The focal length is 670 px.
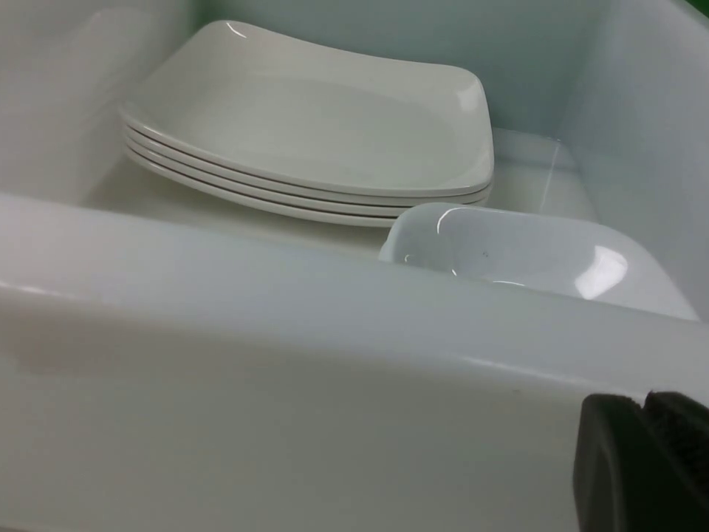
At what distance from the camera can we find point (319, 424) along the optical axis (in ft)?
0.503

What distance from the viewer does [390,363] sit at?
0.139m

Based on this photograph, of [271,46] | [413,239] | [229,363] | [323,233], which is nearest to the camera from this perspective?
[229,363]

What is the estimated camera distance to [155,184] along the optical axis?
44.0 centimetres

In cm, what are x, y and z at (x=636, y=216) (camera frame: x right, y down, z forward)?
(18.4, -3.2, 42.9)

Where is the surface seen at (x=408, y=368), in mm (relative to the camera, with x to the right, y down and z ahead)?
(11, 22, 139)

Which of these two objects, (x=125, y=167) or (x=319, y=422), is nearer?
(x=319, y=422)

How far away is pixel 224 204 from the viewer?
1.397ft

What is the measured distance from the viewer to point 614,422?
0.326 ft

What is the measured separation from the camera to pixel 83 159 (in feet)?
1.353

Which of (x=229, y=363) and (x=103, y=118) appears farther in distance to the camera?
(x=103, y=118)

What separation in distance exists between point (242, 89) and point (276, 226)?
0.561ft

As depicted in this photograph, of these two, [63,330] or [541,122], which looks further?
[541,122]

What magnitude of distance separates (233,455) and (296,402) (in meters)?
0.028

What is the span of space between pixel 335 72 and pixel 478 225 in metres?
0.301

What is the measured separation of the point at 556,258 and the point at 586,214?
0.199 meters

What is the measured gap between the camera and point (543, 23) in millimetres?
553

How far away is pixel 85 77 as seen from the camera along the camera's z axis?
403 mm

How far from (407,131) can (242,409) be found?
0.400m

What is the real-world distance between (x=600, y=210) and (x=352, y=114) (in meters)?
0.205

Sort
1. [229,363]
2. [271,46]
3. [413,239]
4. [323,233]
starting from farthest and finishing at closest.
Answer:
[271,46] > [323,233] > [413,239] > [229,363]

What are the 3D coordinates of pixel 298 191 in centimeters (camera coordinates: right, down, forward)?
(-3.3, -4.4, 39.4)

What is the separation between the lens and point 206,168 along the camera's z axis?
0.397 m
